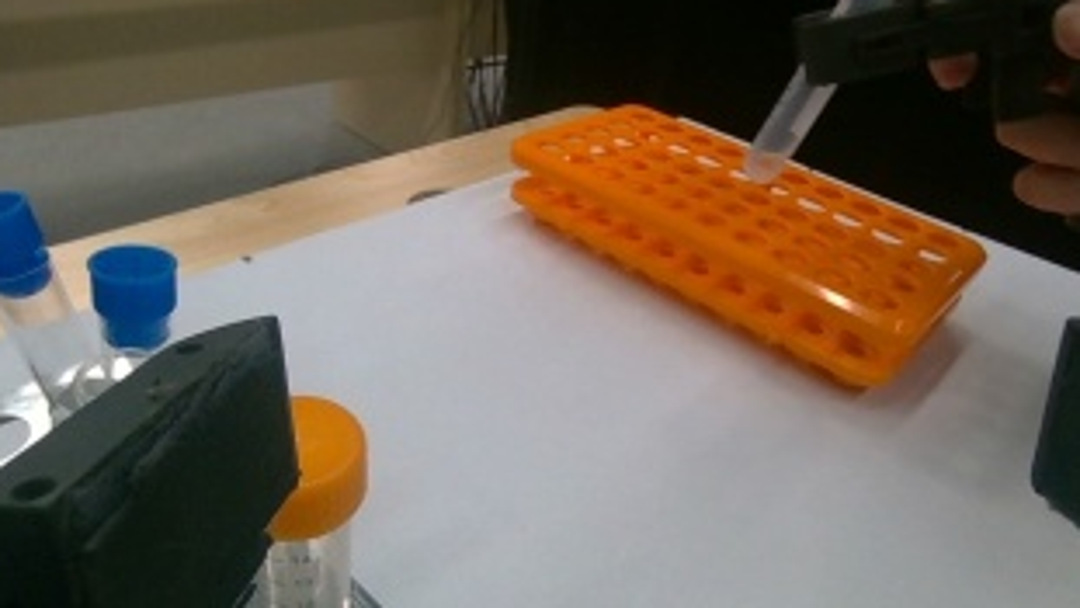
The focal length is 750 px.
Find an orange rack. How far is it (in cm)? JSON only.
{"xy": [751, 234], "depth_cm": 37.5}
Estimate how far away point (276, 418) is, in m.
0.083
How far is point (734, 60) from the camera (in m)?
1.250
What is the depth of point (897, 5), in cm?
27.2
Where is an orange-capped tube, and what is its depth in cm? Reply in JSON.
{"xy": [314, 522], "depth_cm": 10.7}
